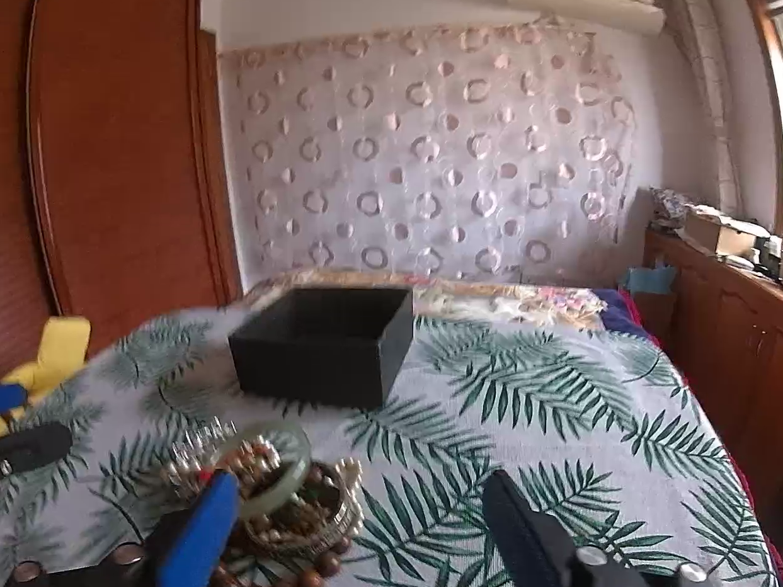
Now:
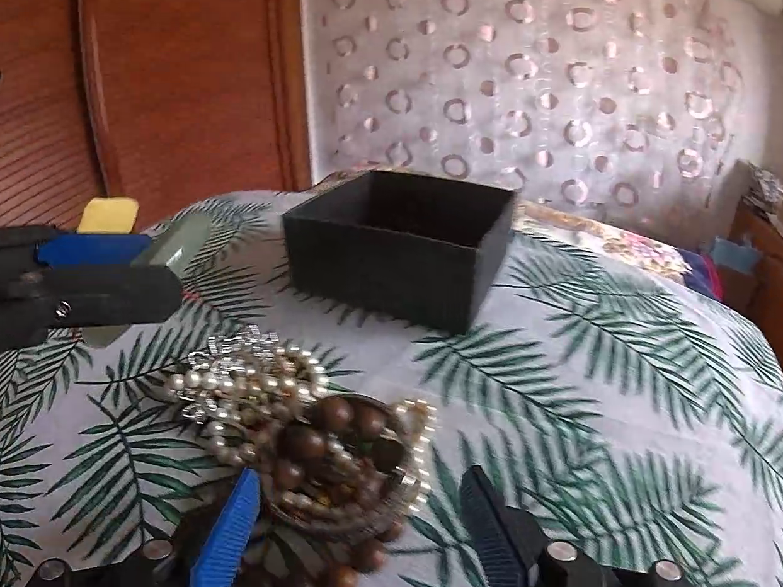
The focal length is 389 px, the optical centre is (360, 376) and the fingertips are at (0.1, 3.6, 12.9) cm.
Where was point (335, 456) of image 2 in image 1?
[293, 504]
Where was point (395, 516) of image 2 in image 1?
[341, 534]
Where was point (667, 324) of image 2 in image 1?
[554, 364]
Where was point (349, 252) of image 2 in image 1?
[281, 359]
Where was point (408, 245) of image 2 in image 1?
[325, 350]
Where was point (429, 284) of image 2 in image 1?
[346, 376]
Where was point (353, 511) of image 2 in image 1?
[310, 536]
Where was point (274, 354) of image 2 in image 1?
[236, 443]
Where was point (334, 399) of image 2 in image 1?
[286, 467]
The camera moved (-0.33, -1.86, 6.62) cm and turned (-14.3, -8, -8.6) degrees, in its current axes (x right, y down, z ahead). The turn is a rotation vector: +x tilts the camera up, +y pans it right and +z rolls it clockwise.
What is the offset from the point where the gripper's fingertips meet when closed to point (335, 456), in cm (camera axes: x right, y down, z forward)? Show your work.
In image 1: (293, 504)
Lens distortion: too large to triangulate
Depth ≈ 14.8 cm
Right of the camera = (x - centre x) * depth / focal length = (335 - 360) * 14.8 / 389 = -1.0 cm
Down from the camera = (y - centre y) * depth / focal length = (456 - 376) * 14.8 / 389 = 3.0 cm
From the fingertips = (right, down, depth) - fingertips = (-1.0, 3.0, 14.8) - (0.1, 3.6, 12.9) = (-1.1, -0.6, 1.9) cm
If I closed now, would that point be between the fingertips? no
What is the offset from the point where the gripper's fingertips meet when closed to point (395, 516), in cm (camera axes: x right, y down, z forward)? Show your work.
In image 1: (341, 534)
Lens distortion: small
Corrected for the turn = (341, 534) rotated by (14.3, 8, 8.6) degrees = (380, 429)
Shift in y = 429 - 516 = -87 px
Pixels from centre = 429 - 376 = 53 px
Depth = (focal length * move down - pixels from centre * move ahead) / shift = (389 * (-1.86) - 53 * 6.62) / (-87) = (-723.54 - 350.86) / (-87) = -1074.4 / (-87) = 12.3 cm
Right of the camera ≈ 1.2 cm
Down from the camera ≈ 4.7 cm
From the fingertips = (right, down, depth) - fingertips = (1.2, 4.7, 12.3) - (0.1, 3.6, 12.9) = (1.1, 1.1, -0.6) cm
If I closed now, would that point be between the fingertips? yes
